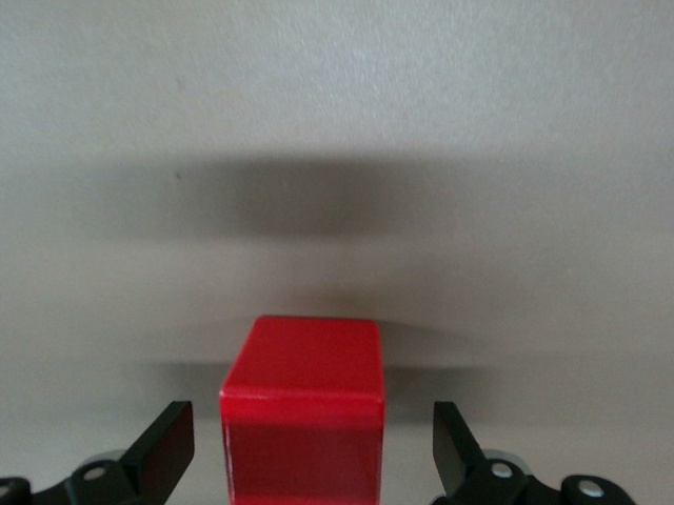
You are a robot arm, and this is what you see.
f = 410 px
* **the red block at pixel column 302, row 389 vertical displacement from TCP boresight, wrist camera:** up by 3.1 cm
